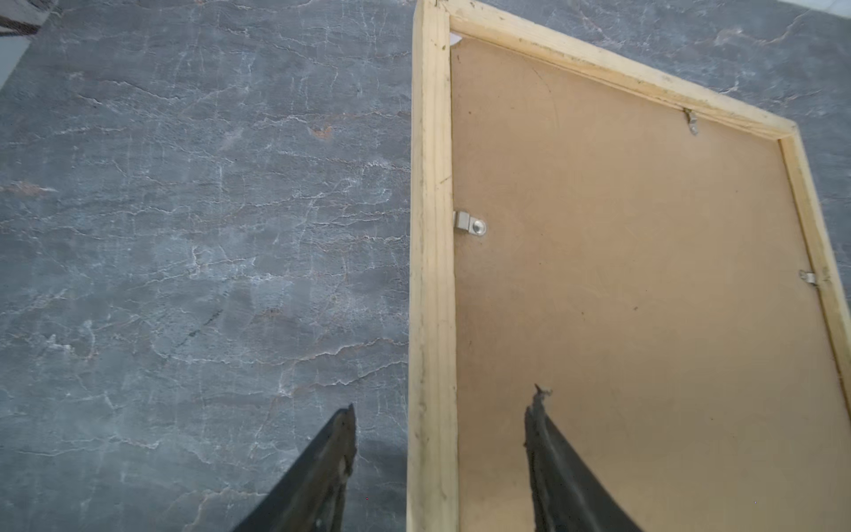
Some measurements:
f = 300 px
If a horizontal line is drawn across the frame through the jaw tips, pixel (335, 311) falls above it.
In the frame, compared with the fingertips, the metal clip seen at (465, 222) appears higher.
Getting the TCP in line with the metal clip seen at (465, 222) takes 0.6 inches to the right and 1.4 inches up.
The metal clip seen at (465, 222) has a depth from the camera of 5.8 inches.
